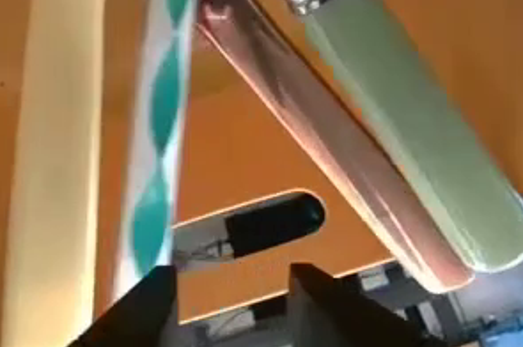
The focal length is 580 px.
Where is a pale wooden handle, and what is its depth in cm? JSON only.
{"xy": [52, 227], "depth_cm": 10.3}
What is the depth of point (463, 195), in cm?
12.2
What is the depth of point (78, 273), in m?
0.11
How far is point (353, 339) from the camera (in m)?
0.08
